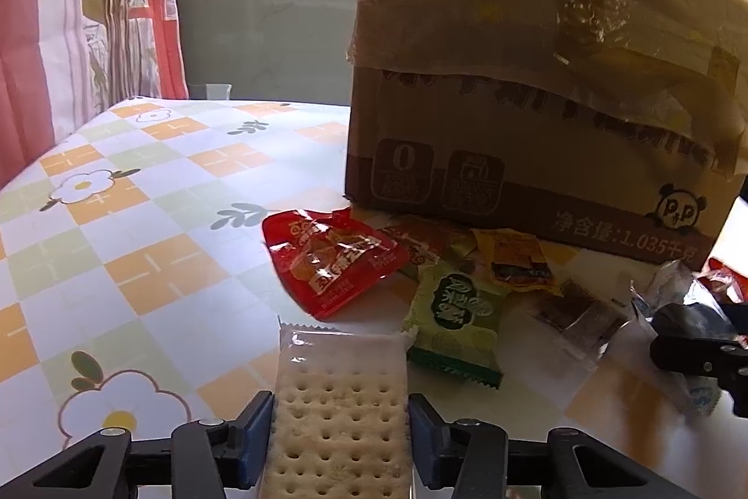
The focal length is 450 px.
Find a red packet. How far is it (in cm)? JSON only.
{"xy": [335, 263], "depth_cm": 22.9}
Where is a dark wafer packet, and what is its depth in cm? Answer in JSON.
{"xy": [581, 323], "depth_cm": 22.4}
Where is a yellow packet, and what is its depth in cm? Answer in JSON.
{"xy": [515, 257], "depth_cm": 24.7}
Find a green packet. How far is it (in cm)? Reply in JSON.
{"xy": [455, 317], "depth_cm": 19.6}
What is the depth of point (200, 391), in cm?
17.9
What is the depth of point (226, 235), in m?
0.27
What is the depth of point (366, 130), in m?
0.26
